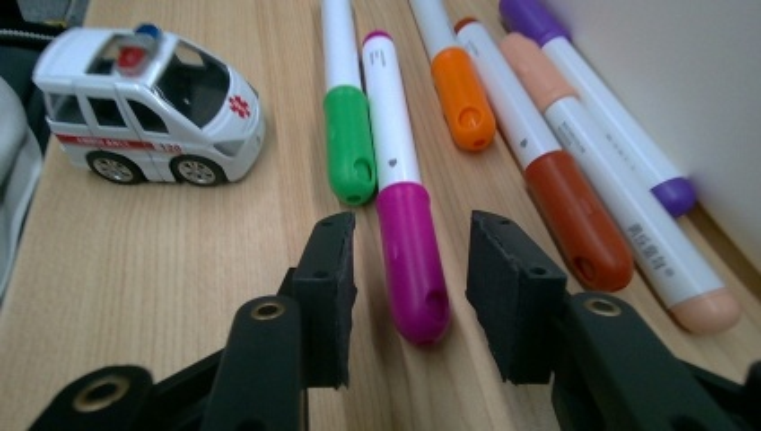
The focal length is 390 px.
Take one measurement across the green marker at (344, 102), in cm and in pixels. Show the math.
Physical size ≈ 1.6 cm
Edge pixels: (323, 104), (366, 101)
Size in the image = sqrt((366 - 323)^2 + (104 - 101)^2) = 43 px
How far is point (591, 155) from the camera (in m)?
0.136
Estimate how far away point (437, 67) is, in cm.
16.0
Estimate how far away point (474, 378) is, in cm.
10.6
